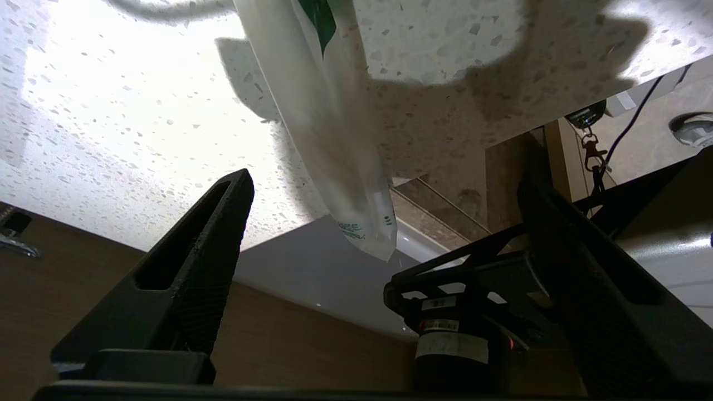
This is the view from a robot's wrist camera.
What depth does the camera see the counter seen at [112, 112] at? Approximately 6.4 inches
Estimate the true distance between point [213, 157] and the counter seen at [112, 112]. Approximately 1.9 inches
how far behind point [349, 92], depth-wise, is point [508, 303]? Approximately 7.5 inches
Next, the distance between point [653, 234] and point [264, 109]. Approximately 8.4 inches
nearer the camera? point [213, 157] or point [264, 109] Point [264, 109]
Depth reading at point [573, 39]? Approximately 4.0 inches
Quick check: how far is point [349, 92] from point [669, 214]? Approximately 7.6 inches
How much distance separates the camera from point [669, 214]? Approximately 7.7 inches
